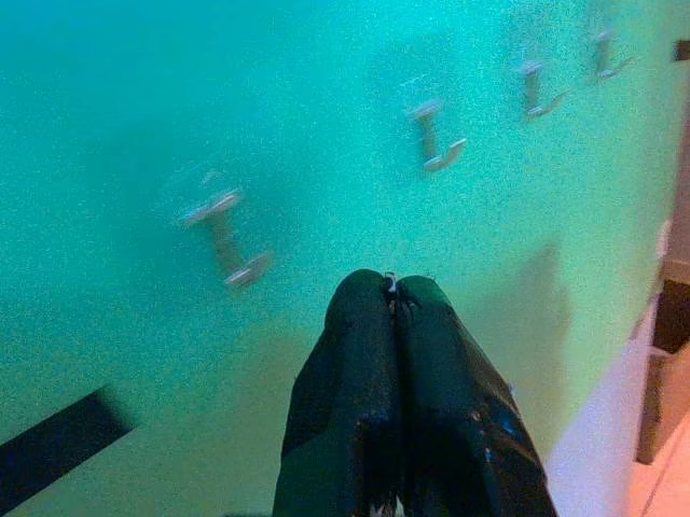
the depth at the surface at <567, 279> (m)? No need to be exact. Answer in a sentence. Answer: Measured from the camera, the surface at <567, 279> is 0.31 m away.
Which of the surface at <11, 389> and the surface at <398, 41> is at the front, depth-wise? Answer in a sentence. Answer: Measured from the camera, the closer of the surface at <11, 389> and the surface at <398, 41> is the surface at <11, 389>.
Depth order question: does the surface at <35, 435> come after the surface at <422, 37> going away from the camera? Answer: no
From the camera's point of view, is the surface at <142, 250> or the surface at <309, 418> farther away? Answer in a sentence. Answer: Given the surface at <309, 418> and the surface at <142, 250>, the farther one from the lens is the surface at <142, 250>.
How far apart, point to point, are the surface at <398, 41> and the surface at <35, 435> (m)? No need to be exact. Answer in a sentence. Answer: As the crow flies, the surface at <398, 41> to the surface at <35, 435> is 0.16 m.
